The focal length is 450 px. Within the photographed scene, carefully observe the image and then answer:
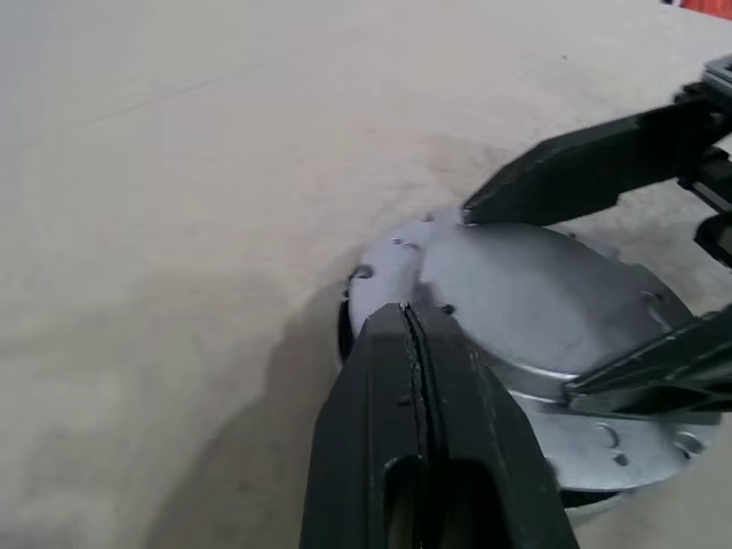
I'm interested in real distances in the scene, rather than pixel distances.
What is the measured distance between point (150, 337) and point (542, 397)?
0.400 ft

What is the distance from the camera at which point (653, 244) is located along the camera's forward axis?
0.185 m

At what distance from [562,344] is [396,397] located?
0.055 meters

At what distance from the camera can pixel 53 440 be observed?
0.411 ft

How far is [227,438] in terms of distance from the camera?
0.419 feet

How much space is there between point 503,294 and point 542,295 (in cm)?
1.0

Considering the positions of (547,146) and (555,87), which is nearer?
(547,146)

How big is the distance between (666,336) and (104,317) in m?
0.163

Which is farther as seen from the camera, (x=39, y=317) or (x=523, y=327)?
(x=39, y=317)

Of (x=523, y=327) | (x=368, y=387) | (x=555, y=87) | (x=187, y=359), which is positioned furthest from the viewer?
(x=555, y=87)

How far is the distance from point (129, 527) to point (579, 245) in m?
0.143

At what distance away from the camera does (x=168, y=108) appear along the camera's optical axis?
0.245m

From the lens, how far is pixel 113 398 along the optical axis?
0.441 feet

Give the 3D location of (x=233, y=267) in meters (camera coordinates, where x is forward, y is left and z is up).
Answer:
(0.174, 0.051, 0.003)

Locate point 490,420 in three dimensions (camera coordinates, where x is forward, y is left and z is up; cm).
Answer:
(6.2, -1.7, -2.0)

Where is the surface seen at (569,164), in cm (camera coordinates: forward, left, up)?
(12.7, -5.7, 3.1)

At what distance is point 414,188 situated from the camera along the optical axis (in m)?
0.212

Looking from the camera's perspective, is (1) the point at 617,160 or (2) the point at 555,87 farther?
(2) the point at 555,87

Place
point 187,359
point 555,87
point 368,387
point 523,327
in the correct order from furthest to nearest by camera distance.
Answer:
point 555,87 > point 187,359 > point 523,327 > point 368,387

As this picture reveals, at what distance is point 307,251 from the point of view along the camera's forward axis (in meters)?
0.182

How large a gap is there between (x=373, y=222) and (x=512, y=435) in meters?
0.141

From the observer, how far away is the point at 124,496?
4.58 inches

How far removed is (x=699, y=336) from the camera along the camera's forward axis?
85mm
